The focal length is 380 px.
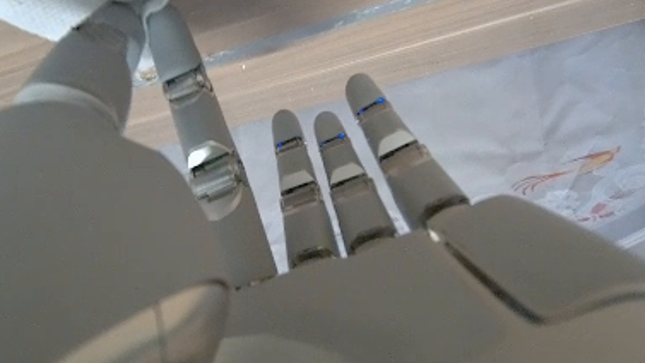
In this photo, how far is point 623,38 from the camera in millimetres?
460

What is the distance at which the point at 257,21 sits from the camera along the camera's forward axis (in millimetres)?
164

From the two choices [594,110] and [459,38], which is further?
[594,110]

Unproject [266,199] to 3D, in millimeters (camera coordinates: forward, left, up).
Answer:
(456, 71, -20)

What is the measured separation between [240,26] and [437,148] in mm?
340

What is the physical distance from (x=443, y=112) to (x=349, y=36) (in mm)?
266

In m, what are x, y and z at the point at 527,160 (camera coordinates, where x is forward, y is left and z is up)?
(0.462, -0.218, 0.023)

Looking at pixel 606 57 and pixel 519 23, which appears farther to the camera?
pixel 606 57

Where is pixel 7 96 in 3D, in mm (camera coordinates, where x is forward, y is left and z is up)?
(163, 155, 38)

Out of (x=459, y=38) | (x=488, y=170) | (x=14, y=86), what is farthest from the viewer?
(x=488, y=170)

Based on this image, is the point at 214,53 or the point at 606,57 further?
the point at 606,57

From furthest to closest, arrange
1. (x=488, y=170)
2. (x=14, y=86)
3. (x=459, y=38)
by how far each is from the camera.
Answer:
(x=488, y=170) → (x=459, y=38) → (x=14, y=86)

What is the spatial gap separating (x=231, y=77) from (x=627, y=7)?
1.112 feet

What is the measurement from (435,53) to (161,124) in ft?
0.80

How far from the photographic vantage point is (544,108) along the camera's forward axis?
1.524 feet

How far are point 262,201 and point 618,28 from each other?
16.48 inches

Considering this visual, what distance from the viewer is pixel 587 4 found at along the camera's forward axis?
307 mm

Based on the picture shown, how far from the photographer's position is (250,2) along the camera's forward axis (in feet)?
0.47

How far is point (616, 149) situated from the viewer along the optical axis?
465 mm

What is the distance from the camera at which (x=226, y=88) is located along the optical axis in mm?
260

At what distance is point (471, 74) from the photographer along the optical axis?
1.521 feet

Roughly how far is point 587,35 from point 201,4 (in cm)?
47.0

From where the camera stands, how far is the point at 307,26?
186 mm
